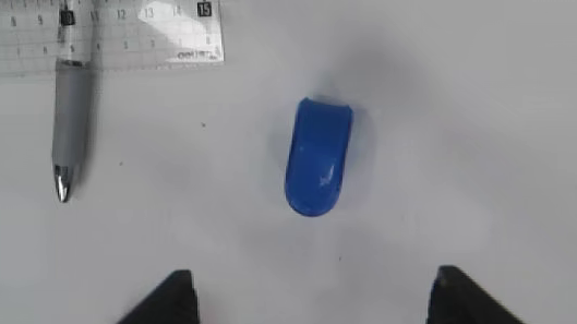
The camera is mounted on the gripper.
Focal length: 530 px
What distance is there between the blue pencil sharpener located at (x=319, y=158) and the grey pen located at (x=74, y=94)?
3.8 in.

What's the blue pencil sharpener located at (x=319, y=158)'s width?
0.7 in.

I'm curious how long the blue pencil sharpener located at (x=319, y=158) is.
1.6 in.

